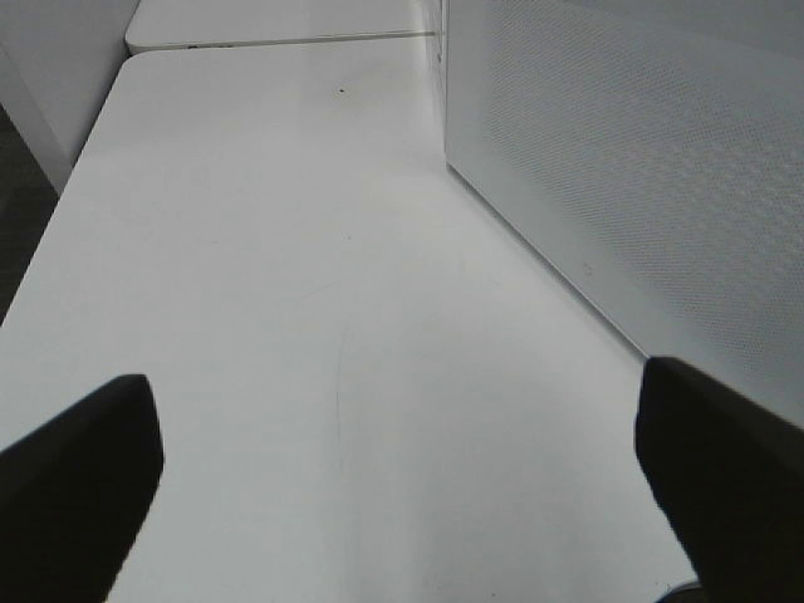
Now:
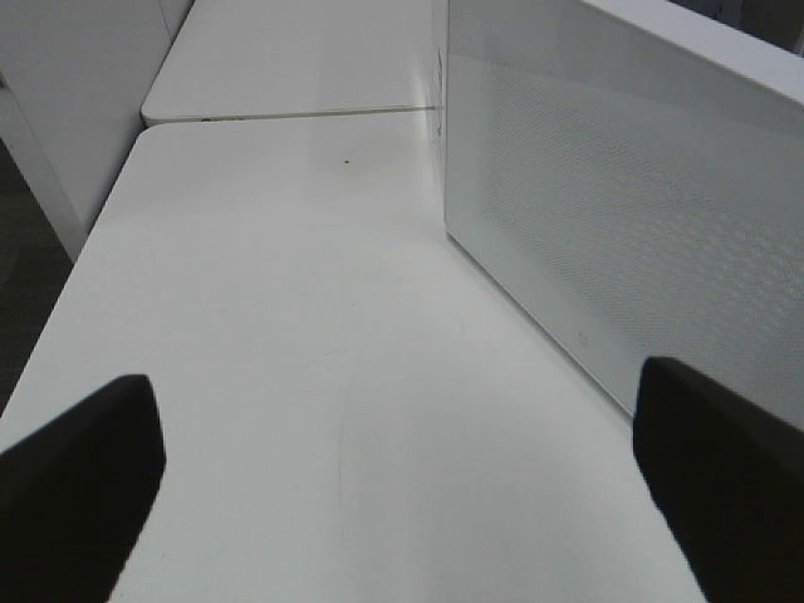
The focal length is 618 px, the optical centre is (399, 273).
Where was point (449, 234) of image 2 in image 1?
[448, 164]
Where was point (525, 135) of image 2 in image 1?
[532, 54]
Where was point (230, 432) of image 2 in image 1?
[226, 368]
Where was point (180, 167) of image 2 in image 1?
[167, 97]
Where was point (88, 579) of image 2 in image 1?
on the gripper
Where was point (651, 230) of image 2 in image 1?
[665, 155]
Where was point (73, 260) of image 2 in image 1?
[58, 195]
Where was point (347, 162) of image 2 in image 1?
[342, 91]
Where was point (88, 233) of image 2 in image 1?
[73, 165]
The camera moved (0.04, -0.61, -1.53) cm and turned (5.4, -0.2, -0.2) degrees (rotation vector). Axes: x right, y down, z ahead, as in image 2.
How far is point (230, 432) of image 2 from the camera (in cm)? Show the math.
In image 1: (226, 368)
Lens distortion: small
Without the rotation = (226, 368) rotated by (-5.4, 0.2, 0.2) degrees = (225, 428)
Parallax in x = 225 - 230 = -5 px, too small to triangulate
Depth by eye ~ 43.7 cm
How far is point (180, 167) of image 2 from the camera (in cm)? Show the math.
In image 1: (167, 97)
Lens distortion: small
Without the rotation = (167, 97) rotated by (-5.4, 0.2, 0.2) degrees = (175, 158)
Parallax in y = 158 - 167 = -9 px, too small to triangulate
Depth by eye ~ 69.2 cm
